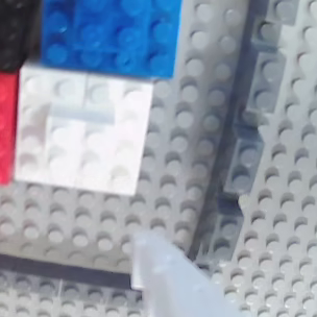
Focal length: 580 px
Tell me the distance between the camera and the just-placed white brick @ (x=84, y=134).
0.135 metres.
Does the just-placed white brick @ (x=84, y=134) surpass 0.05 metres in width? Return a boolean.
False
